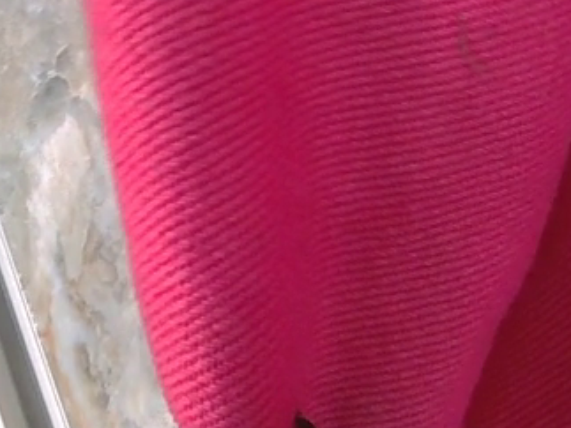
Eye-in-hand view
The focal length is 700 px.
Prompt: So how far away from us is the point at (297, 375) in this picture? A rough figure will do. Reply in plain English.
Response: About 9 cm.

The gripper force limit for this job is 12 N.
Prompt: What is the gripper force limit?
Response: The gripper force limit is 12 N.

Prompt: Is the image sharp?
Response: It is slightly soft, though the ridges are still visible.

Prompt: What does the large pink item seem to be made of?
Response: Fabric

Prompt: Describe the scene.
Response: A bright pink ribbed cloth hangs in folds across most of the view. Behind it on the left is a marbled grey and beige surface, with a pale strip in the lower left corner. A small dark shape shows at the bottom edge.

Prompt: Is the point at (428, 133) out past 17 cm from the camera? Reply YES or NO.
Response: NO

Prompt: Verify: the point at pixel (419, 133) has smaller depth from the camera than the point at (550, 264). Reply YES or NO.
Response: YES

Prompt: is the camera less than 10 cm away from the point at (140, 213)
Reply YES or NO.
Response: YES

